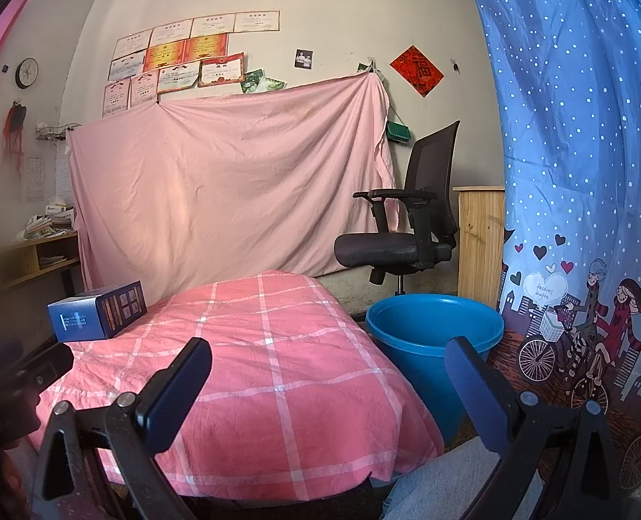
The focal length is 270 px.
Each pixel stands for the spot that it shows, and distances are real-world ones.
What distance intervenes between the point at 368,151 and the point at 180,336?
4.558ft

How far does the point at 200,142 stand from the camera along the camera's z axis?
4.185 feet

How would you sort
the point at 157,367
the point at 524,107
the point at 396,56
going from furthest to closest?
the point at 396,56 → the point at 524,107 → the point at 157,367

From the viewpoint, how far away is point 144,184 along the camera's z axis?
1227 mm

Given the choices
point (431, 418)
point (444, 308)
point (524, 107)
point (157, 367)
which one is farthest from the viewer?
point (444, 308)

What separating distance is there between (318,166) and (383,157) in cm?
37.0

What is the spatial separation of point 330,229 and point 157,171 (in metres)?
1.03

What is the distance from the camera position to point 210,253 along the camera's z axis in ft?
4.53

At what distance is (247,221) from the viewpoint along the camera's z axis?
140.2 centimetres

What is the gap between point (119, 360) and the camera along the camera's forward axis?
0.30m

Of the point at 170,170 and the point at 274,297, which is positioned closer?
the point at 274,297

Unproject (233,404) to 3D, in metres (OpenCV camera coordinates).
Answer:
(-0.087, 0.143, 0.234)

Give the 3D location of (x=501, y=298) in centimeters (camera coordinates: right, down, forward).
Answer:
(38.6, 8.2, 48.3)

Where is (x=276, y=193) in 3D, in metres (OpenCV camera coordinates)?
(-0.237, -0.357, 1.415)

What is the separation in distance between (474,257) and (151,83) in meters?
1.91

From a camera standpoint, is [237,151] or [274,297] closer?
[274,297]

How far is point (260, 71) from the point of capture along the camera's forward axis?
1285mm

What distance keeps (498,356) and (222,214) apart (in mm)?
1354

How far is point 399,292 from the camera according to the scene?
3.850ft

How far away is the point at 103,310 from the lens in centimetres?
34.9

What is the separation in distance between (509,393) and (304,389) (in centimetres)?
22.4

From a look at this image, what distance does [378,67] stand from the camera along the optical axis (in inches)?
55.92

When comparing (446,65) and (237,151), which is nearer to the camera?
(237,151)
